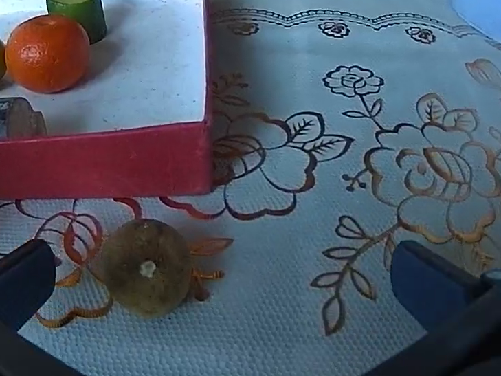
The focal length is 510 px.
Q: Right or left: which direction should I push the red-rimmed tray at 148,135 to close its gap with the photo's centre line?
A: Right.
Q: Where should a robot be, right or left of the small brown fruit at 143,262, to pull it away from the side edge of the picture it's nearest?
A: Right.
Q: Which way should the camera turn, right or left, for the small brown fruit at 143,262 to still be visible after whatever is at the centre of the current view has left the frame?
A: Left.
